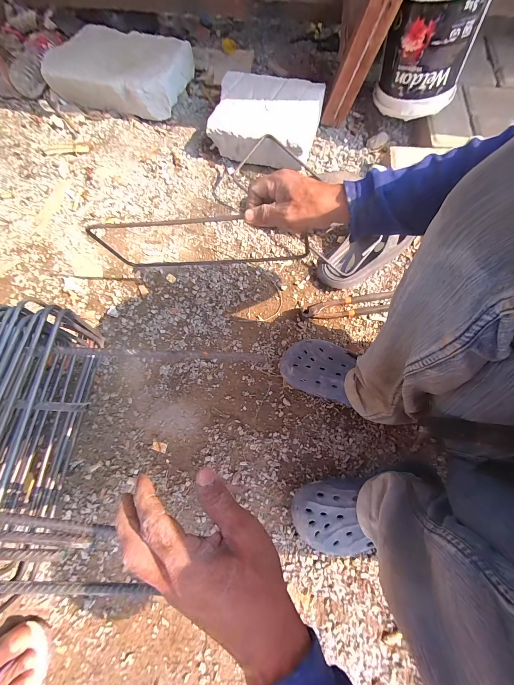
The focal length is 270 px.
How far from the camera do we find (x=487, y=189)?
0.16 metres

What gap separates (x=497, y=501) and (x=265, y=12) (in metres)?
1.14

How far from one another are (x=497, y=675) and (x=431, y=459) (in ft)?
1.31

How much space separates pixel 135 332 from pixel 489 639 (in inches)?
23.88

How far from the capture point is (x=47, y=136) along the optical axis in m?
0.69

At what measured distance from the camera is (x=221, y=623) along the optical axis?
7.03 inches

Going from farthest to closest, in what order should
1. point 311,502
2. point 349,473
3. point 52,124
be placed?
point 52,124, point 349,473, point 311,502

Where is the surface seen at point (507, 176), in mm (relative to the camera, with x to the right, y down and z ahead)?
(145, -97, 156)

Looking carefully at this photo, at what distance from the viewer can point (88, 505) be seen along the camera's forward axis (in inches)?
18.87

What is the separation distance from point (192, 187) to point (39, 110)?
494 mm

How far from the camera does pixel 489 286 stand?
0.18 meters

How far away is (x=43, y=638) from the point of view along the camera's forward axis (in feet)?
1.39

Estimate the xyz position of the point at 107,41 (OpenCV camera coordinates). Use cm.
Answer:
(-38.5, -77.5, 69.0)

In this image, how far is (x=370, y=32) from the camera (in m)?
0.53

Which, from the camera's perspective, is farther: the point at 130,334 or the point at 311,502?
the point at 130,334

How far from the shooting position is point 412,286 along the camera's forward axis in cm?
24.0

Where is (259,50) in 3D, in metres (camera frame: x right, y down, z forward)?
(0.008, -0.835, 0.768)

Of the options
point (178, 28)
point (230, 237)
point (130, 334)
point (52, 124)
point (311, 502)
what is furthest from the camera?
point (178, 28)

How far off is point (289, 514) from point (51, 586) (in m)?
0.34

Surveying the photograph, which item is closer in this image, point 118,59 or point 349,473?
point 349,473

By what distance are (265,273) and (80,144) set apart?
0.57 meters

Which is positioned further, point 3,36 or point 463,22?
point 3,36

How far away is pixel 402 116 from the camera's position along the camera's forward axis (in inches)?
25.30
